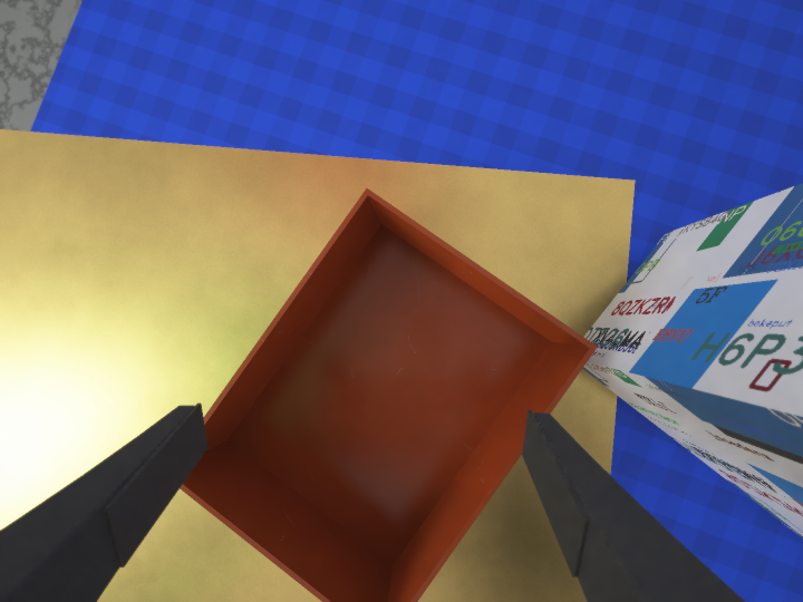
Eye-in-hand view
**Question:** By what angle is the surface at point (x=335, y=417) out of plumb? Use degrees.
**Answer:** 90 degrees

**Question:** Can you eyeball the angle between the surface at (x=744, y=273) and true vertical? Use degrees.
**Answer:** 0 degrees

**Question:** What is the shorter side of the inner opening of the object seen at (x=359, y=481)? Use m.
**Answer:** 0.10 m

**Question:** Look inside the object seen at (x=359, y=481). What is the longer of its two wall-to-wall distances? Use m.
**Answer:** 0.13 m

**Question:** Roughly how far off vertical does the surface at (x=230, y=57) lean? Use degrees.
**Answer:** 90 degrees

